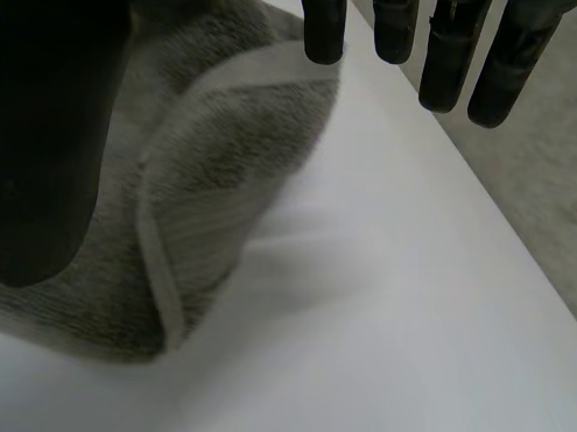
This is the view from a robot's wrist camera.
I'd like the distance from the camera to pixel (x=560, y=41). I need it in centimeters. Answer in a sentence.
The depth is 55.0 cm.
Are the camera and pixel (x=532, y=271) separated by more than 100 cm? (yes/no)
no
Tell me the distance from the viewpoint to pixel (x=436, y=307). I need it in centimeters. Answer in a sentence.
That's 39.9 cm.
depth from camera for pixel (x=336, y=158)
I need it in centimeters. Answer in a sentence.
It's 44.2 cm away.
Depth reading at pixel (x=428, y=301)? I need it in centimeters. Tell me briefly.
Close to 39.8 cm.
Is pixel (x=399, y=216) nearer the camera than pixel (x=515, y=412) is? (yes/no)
no
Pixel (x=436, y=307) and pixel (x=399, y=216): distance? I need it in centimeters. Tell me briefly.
Approximately 9.8 cm.
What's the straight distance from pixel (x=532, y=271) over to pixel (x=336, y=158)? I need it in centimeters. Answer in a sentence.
It's about 30.0 cm.
